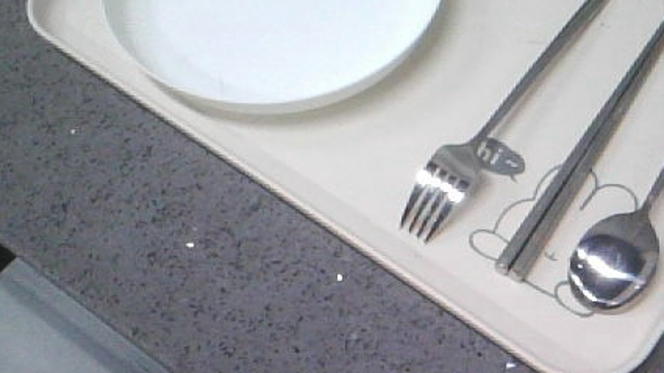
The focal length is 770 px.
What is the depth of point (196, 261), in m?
0.360
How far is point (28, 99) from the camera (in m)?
0.401
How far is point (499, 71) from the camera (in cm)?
40.7
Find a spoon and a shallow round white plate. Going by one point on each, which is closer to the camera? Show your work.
Spoon: at (614, 261), depth ≈ 35.4 cm
Shallow round white plate: at (253, 16), depth ≈ 42.2 cm
Comparison: 35.4 < 42.2
Closer: spoon
